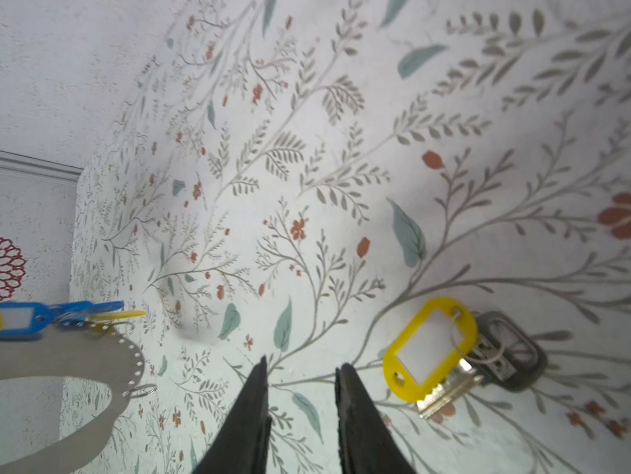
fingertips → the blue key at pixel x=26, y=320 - 0.219 m
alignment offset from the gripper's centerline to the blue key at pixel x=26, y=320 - left by 0.195 m and down by 0.054 m
